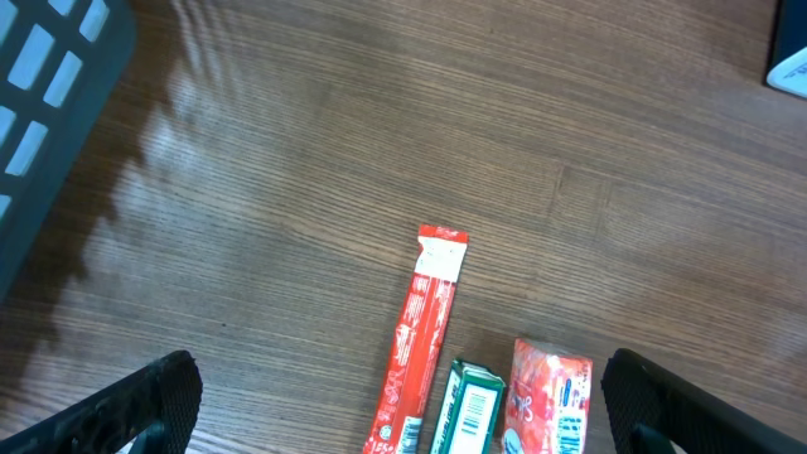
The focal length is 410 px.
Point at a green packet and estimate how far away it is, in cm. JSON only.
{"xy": [474, 389], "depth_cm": 22.4}
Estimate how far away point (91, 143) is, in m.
0.240
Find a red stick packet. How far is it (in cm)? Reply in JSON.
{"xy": [444, 241], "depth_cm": 25.3}
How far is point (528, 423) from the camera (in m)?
0.221
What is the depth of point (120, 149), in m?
0.242
